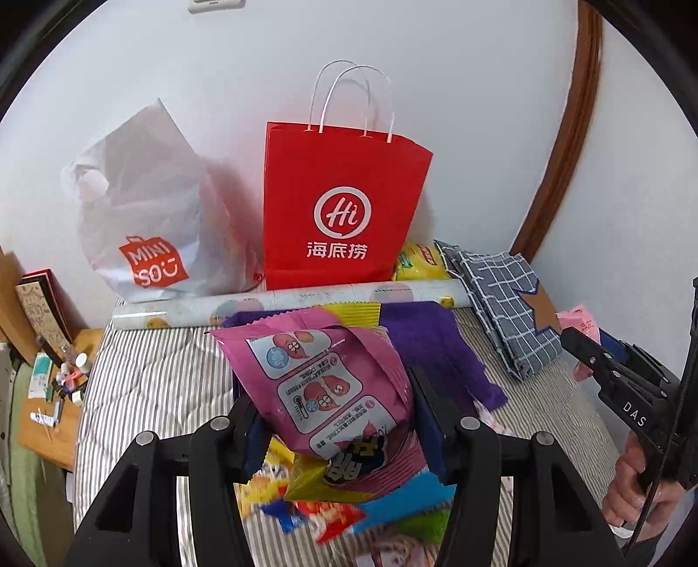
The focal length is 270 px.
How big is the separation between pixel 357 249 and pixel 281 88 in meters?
0.29

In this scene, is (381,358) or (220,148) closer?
(381,358)

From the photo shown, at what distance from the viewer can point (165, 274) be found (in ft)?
1.04

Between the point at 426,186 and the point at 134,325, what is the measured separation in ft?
1.93

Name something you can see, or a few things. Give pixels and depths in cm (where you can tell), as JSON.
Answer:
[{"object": "white plastic shopping bag", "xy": [148, 217], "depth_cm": 24.5}, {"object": "magenta snack bag", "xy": [323, 374], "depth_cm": 9.0}, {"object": "cluttered wooden stand", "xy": [57, 392]}, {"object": "red paper bag", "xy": [344, 209], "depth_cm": 37.2}, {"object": "paper roll", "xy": [284, 302], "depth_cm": 38.3}]

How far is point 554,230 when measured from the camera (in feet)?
1.81

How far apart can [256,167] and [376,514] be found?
0.49 m

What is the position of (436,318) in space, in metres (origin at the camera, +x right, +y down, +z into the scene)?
(0.155, 0.026, 0.434)

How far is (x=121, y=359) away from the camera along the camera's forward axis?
29.0 cm

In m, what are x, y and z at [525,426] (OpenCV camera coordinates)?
(0.286, 0.194, 0.320)

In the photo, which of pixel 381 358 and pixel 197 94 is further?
pixel 197 94

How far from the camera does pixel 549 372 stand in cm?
41.2

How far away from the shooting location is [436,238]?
59.5 centimetres

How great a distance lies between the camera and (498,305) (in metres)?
0.44

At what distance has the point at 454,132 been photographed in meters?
0.41

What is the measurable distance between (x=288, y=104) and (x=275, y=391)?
1.376 ft

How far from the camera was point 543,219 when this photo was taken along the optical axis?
563mm

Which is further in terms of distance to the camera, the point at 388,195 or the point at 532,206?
the point at 532,206
